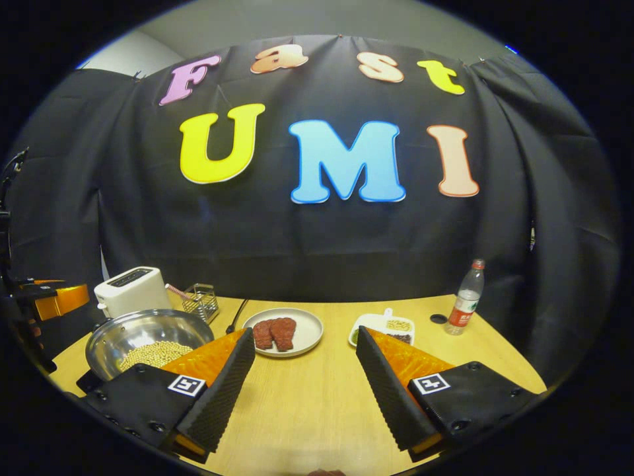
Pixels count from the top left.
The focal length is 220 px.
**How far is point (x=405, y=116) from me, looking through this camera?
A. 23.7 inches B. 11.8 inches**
A

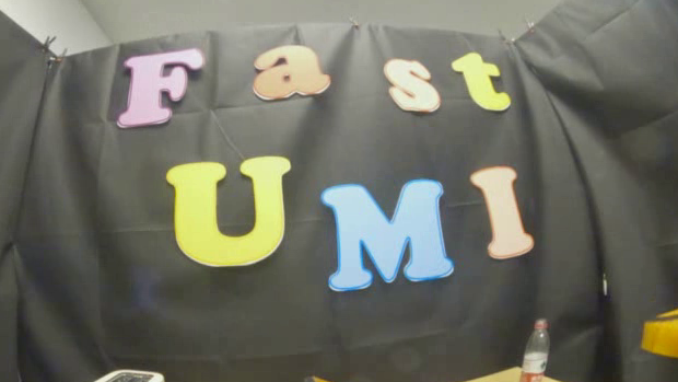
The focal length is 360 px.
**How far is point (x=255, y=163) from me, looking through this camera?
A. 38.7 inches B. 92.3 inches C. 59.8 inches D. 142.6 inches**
A

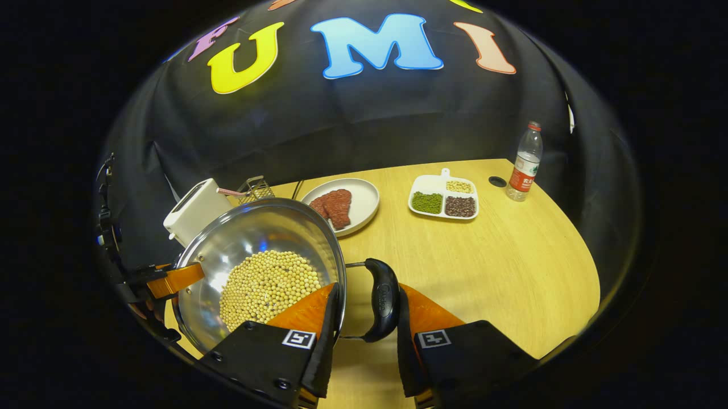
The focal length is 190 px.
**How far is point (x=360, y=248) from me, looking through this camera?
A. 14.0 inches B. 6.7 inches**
A

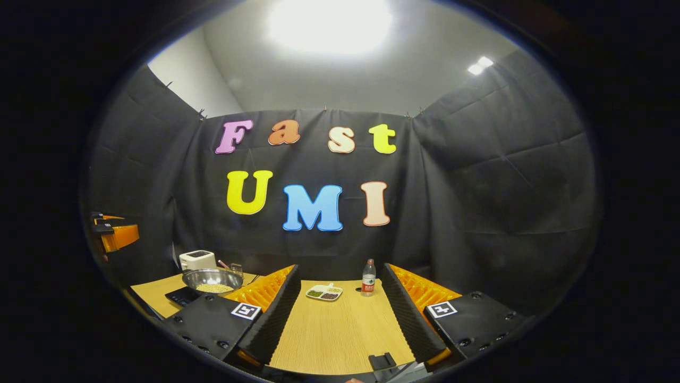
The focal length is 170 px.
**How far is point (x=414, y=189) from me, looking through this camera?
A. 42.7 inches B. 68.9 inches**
A

